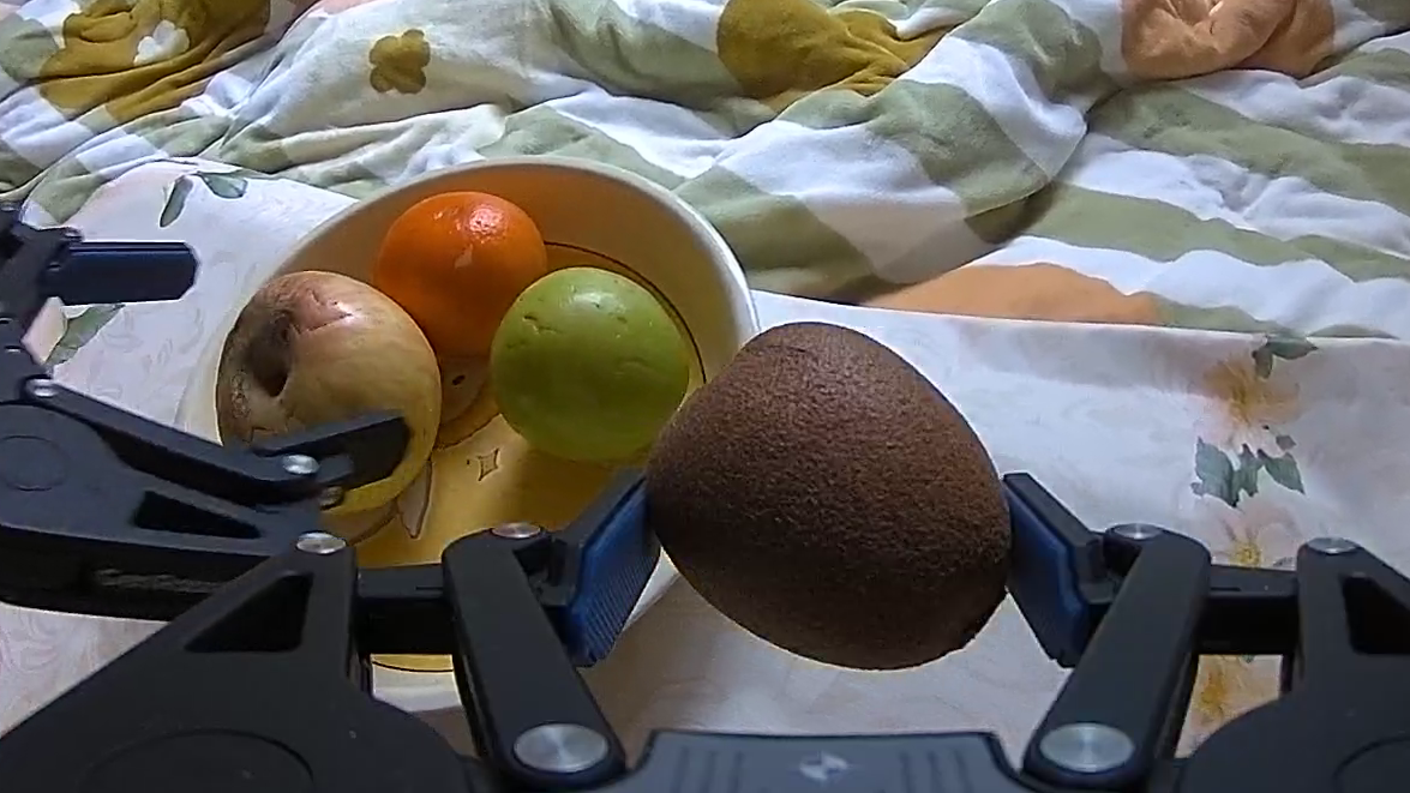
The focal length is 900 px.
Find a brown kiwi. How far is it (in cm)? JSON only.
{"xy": [823, 494], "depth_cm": 10.9}
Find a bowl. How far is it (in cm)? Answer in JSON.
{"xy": [611, 218], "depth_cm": 29.3}
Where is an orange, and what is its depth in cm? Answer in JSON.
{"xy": [457, 257], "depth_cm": 25.3}
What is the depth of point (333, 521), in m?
0.233
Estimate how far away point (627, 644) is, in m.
0.217
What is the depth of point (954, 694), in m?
0.204
